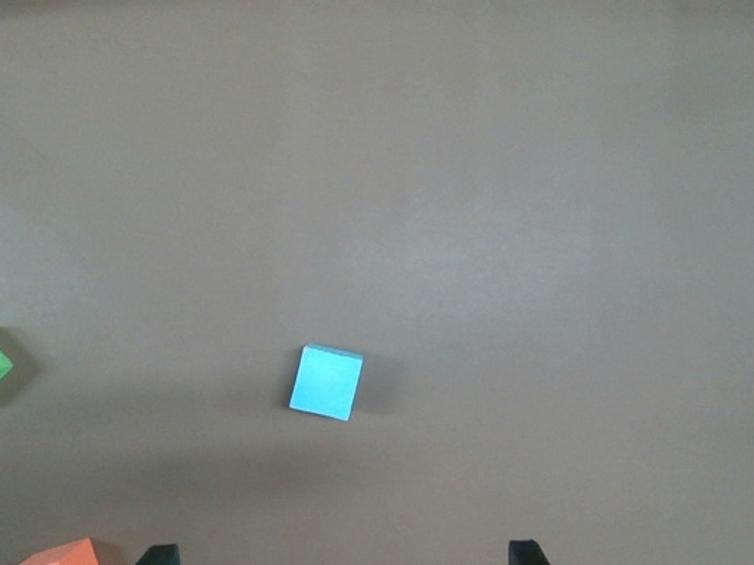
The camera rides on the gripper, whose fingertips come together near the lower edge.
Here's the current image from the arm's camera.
left or right of the gripper, the light blue block at (330,373)? -> left
How much approach distance remains between the fingertips and the light blue block at (330,373) in mm? Leave out the unit. -> 373
